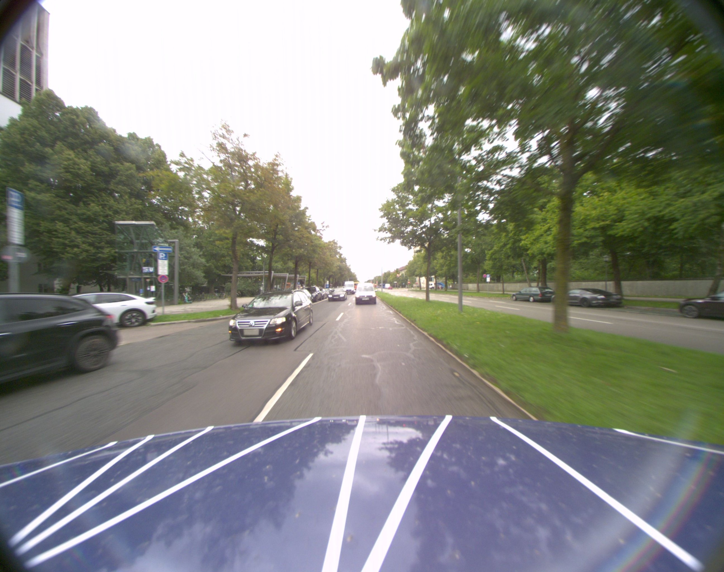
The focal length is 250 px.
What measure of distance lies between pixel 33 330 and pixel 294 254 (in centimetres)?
2449

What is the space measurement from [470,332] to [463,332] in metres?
0.23

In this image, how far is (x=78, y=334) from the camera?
4834mm

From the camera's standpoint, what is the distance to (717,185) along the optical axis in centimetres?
1196

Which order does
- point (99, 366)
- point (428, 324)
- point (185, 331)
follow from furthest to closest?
point (185, 331)
point (428, 324)
point (99, 366)

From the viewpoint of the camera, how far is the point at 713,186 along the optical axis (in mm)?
12026

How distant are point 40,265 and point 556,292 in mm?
46289

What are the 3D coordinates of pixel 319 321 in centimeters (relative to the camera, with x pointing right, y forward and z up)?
(-209, 1216, -156)

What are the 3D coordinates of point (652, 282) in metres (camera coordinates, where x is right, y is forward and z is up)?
(30.61, 26.94, 0.66)

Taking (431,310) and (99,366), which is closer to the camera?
(99,366)

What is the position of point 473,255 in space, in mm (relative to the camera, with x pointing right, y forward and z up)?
(17980, 41650, 5493)

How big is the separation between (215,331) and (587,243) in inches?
1021

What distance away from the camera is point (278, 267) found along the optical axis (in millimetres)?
61002

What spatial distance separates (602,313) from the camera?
49.1ft

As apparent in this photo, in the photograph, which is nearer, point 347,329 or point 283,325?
point 283,325

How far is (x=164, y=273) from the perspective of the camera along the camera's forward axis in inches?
829

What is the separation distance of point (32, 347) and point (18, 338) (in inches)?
9.4

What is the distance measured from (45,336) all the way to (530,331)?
10974mm

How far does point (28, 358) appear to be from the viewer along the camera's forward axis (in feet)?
13.6

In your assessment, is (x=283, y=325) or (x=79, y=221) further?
(x=79, y=221)

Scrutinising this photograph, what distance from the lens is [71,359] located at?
4.73 metres

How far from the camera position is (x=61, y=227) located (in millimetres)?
20428

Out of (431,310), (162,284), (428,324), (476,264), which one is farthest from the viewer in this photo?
(476,264)
